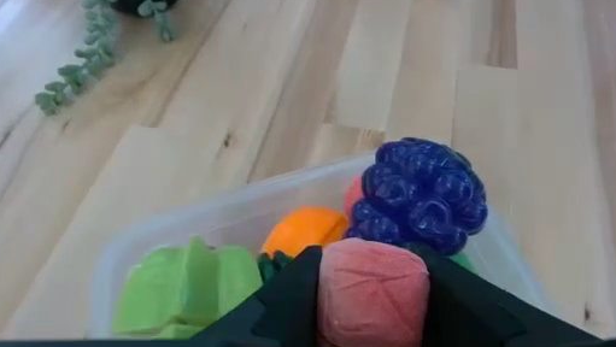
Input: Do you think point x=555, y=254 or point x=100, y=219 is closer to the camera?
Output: Point x=555, y=254 is closest.
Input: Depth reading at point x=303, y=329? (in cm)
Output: 7.0 centimetres, roughly.
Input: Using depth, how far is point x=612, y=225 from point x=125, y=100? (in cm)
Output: Straight line: 33.1 centimetres.
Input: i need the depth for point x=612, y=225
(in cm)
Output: Approximately 21.4 centimetres.
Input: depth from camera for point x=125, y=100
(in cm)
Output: The camera is 29.6 centimetres from point x=125, y=100.
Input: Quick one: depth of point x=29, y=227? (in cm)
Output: Maybe 24.2 centimetres.
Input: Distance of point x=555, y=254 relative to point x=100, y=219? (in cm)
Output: Straight line: 26.6 centimetres.
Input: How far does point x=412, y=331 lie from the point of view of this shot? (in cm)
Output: That's 8.2 centimetres.
